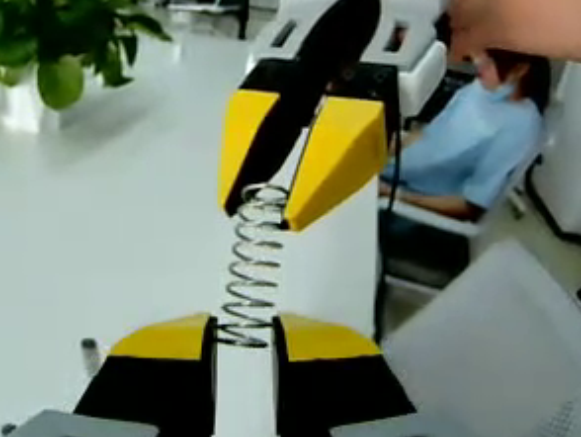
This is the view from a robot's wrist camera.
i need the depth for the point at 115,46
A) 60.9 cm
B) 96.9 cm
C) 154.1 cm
A) 60.9 cm
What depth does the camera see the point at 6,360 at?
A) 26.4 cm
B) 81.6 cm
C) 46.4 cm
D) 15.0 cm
A) 26.4 cm
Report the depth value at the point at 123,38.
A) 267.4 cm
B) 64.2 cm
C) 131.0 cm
B) 64.2 cm
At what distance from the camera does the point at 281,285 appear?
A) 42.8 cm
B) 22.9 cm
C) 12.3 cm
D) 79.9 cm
A) 42.8 cm
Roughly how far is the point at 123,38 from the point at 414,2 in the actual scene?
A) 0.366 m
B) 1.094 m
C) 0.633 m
C) 0.633 m
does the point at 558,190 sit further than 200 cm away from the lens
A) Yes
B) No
A) Yes
